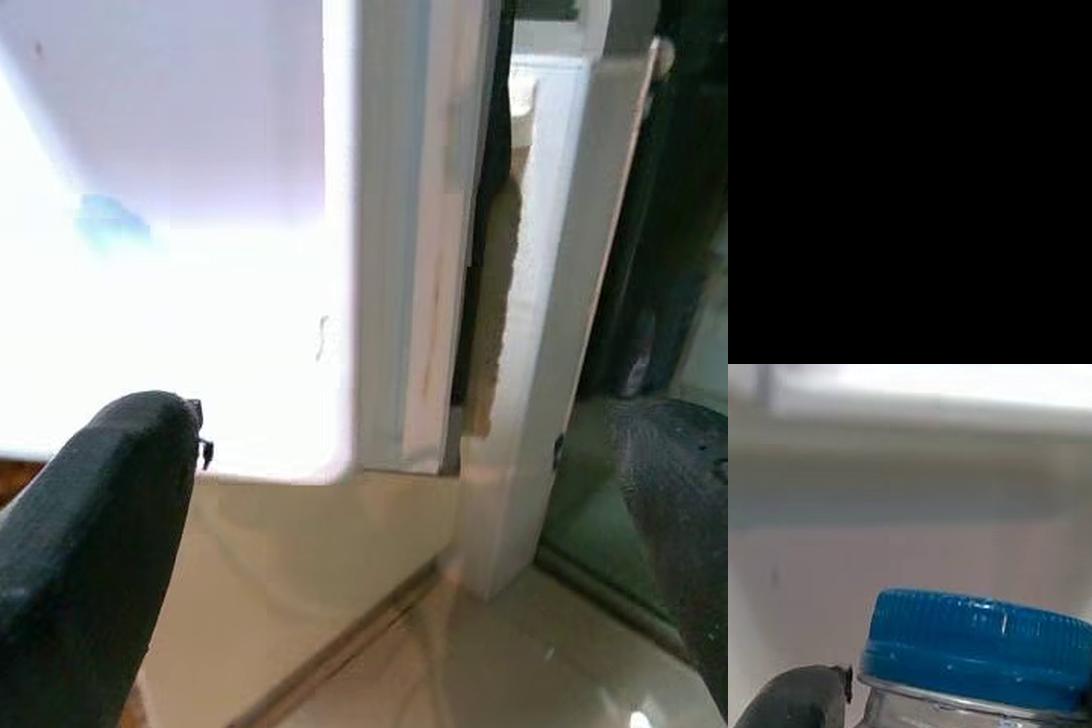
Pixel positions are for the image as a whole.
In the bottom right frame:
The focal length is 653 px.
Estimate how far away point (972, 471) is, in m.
0.250
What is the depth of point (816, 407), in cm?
18.1
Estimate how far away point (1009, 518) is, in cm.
26.9
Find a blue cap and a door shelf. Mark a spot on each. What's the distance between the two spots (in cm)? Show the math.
Blue cap: pixel (979, 647), depth ≈ 8.2 cm
Door shelf: pixel (921, 407), depth ≈ 19.5 cm
Difference in the image plane ≈ 6.7 cm
Depth difference = 19.5 - 8.2 = 11.3 cm
Distance = √(difference in the image plane² + depth difference²) = √(6.7² + 11.3²) = 13.1 cm
